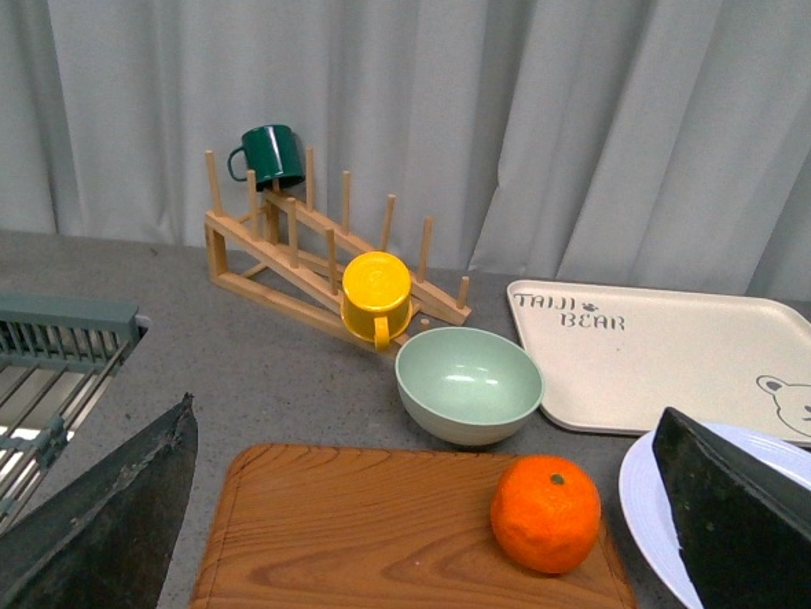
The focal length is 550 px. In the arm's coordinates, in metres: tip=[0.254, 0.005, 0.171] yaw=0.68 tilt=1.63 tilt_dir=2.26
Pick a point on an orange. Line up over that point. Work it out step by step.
Orange: pixel (546, 513)
Going straight down, the gripper lands: below the picture
Gap right in the picture ≈ 0.111 m
Gap up in the picture ≈ 0.184 m
Picture right, in the arm's axes = (cos(yaw), sin(yaw)) = (cos(0.68), sin(0.68)) = (0.778, 0.629)
Picture up, in the arm's axes = (-sin(yaw), cos(yaw)) = (-0.629, 0.778)
Move = gap right × picture right + gap up × picture up = 0.111 × (0.778, 0.629) + 0.184 × (-0.629, 0.778) = (-0.029, 0.213) m
Target = tip + move = (0.254, 0.005) + (-0.029, 0.213) = (0.225, 0.218) m
Length of the move = √((-0.029)² + 0.213²) = 0.215 m
Lined up to begin with (within 0.02 m)? 0.215 ≥ 0.02, so no
